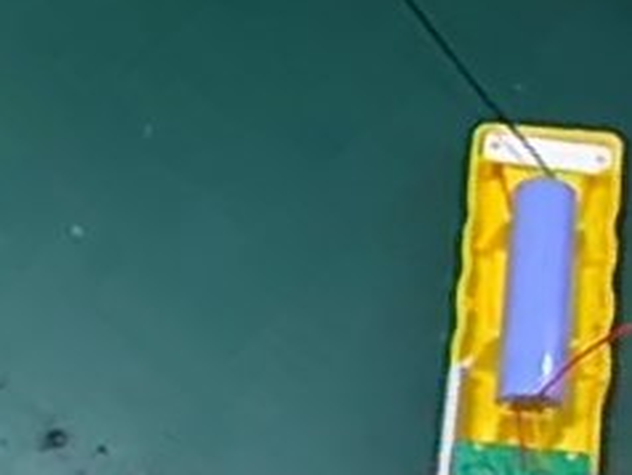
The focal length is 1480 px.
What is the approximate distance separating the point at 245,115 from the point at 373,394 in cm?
9.6

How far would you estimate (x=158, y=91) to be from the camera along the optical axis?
46.4 centimetres

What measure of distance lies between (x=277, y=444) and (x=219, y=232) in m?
0.07

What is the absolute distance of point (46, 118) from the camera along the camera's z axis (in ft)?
1.51

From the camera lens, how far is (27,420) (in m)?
0.42

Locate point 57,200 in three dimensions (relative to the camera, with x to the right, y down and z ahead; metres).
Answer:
(-0.079, -0.011, 0.451)

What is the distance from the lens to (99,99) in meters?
0.46

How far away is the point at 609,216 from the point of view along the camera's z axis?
17.22 inches

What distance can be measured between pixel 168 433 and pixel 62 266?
0.200 ft

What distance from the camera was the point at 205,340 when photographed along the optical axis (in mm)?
440

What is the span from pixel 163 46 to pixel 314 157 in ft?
0.20

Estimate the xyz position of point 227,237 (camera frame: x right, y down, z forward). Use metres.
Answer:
(-0.027, 0.000, 0.455)

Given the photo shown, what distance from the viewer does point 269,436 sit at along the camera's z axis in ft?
1.40

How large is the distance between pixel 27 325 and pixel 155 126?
0.07 m

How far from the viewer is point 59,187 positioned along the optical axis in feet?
1.49

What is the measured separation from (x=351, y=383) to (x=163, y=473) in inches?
2.43

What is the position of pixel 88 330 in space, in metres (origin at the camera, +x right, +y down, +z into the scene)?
(-0.067, 0.028, 0.437)

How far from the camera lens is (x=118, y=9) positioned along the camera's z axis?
1.544 ft
